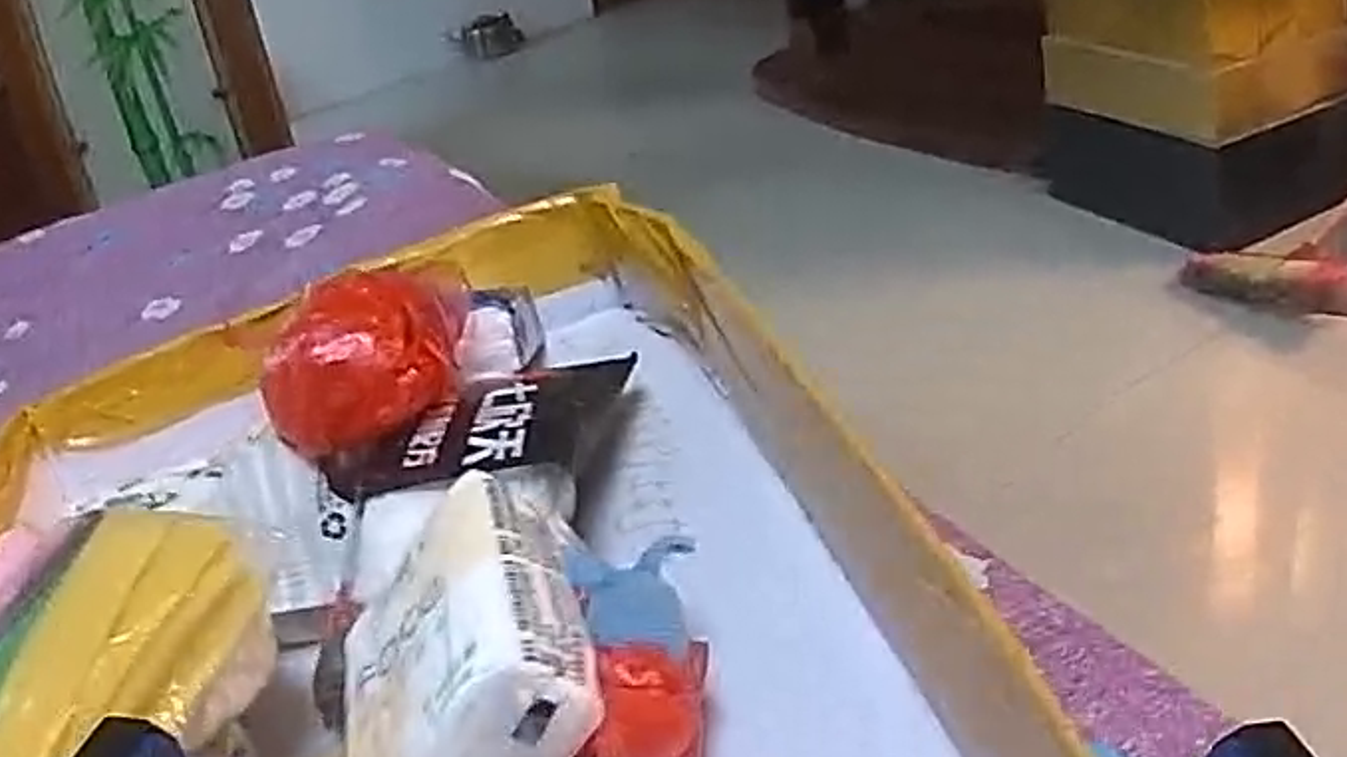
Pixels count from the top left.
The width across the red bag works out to 0.045 m.
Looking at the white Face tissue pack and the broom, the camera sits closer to the white Face tissue pack.
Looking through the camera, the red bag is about 0.272 m away.
